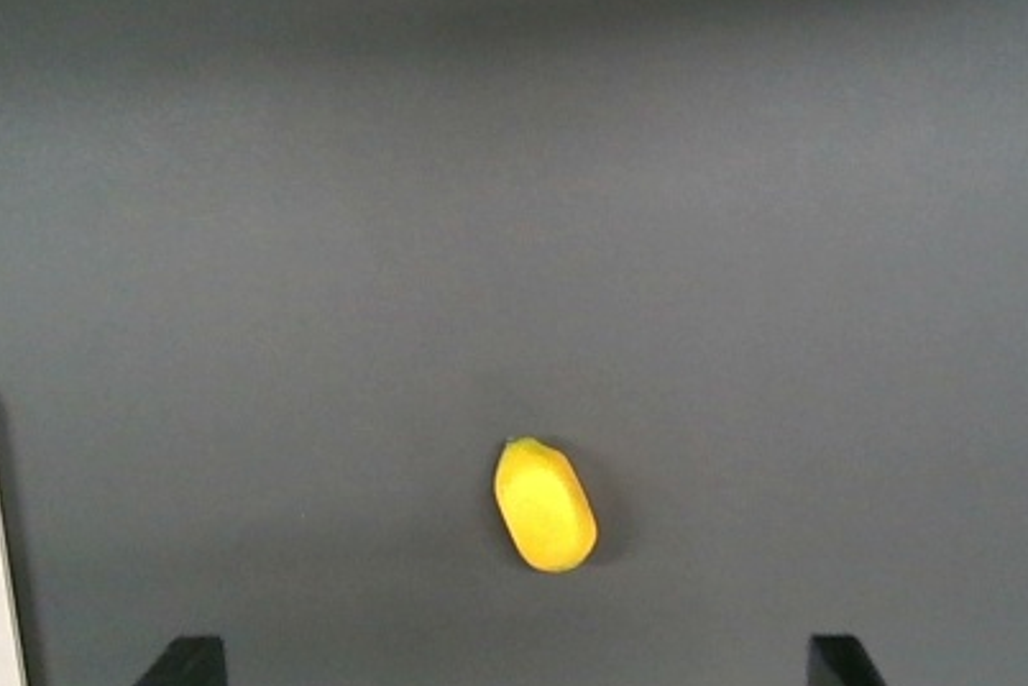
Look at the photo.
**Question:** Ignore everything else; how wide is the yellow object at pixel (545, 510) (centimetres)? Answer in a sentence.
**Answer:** The physical width of the yellow object at pixel (545, 510) comes out to 4.6 cm.

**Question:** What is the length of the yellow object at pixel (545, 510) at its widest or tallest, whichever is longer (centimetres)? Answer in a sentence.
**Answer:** The length of the yellow object at pixel (545, 510) is about 7.7 cm.

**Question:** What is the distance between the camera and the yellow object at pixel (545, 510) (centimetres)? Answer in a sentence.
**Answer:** In this image, the depth of the yellow object at pixel (545, 510) is roughly 55.0 cm.

